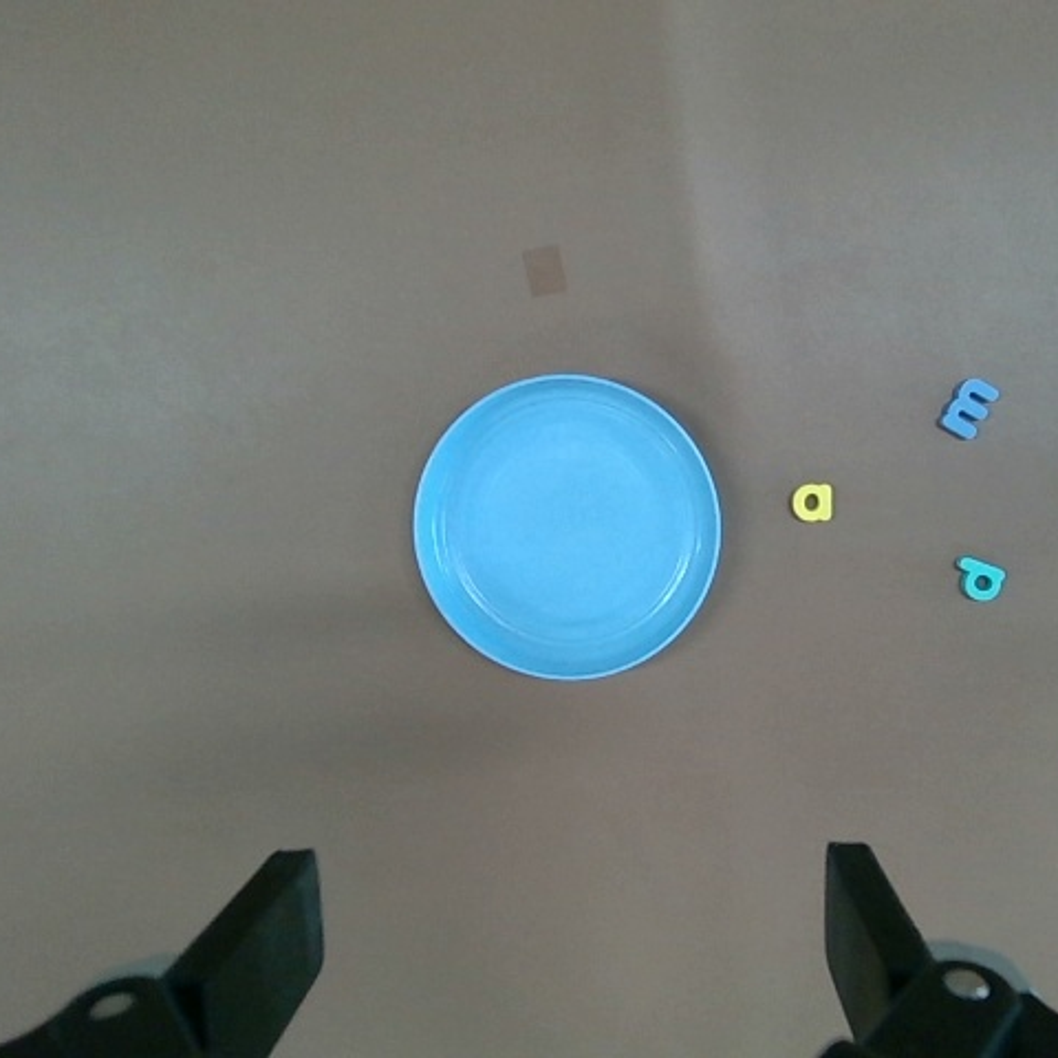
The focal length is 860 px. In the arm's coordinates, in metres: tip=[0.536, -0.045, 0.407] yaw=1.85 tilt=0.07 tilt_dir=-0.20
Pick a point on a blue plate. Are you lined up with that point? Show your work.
Blue plate: at (567, 516)
Going straight down, the gripper lands at: (635, 538)
Error right in the image ≈ -0.045 m
Error up in the image ≈ 0.015 m
Image right, in the arm's axes = (cos(yaw), sin(yaw)) = (cos(1.85), sin(1.85)) = (-0.276, 0.961)
Image up, in the arm's axes = (-sin(yaw), cos(yaw)) = (-0.961, -0.276)
Move = error right * image right + error up * image up = -0.045 * (-0.276, 0.961) + 0.015 * (-0.961, -0.276) = (-0.002, -0.047) m
Target = tip + move = (0.536, -0.045) + (-0.002, -0.047) = (0.534, -0.092) m
Length of the move = sqrt((-0.002)^2 + (-0.047)^2) = 0.047 m
Lined up (within 0.02 m)? 0.047 >= 0.02, so no
